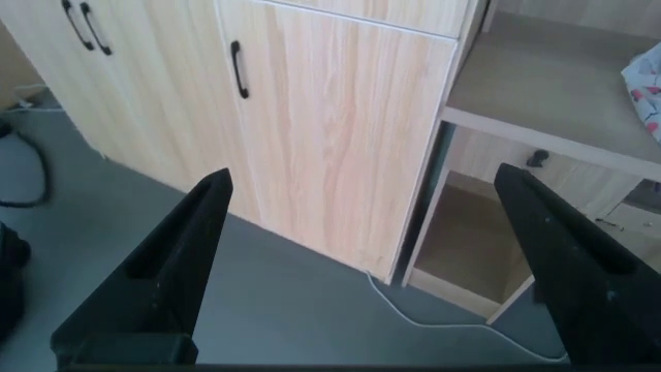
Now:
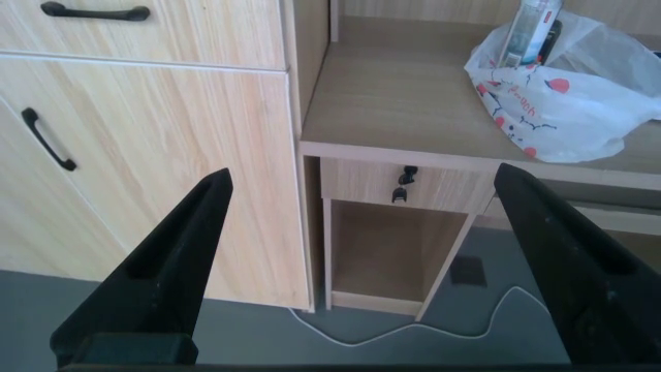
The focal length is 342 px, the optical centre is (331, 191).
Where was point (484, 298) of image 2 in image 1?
hidden
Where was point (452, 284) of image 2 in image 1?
[533, 303]
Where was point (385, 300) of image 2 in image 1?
[463, 291]
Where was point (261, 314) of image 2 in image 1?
[341, 272]
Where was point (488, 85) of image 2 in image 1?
[645, 91]
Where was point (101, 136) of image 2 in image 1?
[279, 73]
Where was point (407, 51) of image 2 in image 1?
[558, 50]
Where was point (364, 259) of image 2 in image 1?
[449, 249]
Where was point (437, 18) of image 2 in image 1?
[596, 24]
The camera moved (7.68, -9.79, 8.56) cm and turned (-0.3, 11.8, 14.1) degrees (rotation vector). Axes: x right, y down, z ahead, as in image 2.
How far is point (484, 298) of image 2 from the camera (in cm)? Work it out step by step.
In image 1: hidden, so can't triangulate
Estimated depth ≈ 107.8 cm
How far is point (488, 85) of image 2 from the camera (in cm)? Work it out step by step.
In image 1: (645, 91)
Lens distortion: small
Corrected for the turn = (645, 91) rotated by (0.3, -11.8, -14.1) degrees = (508, 47)
Parallax in y = 47 - 85 = -38 px
Pixels from centre = 47 - 191 = -144 px
Depth = (focal length * move down - pixels from centre * move ahead) / parallax = (342 * (-9.79) - (-144) * 8.56) / (-38) = (-3348.18 - (-1232.64)) / (-38) = -2115.54 / (-38) = 55.7 cm
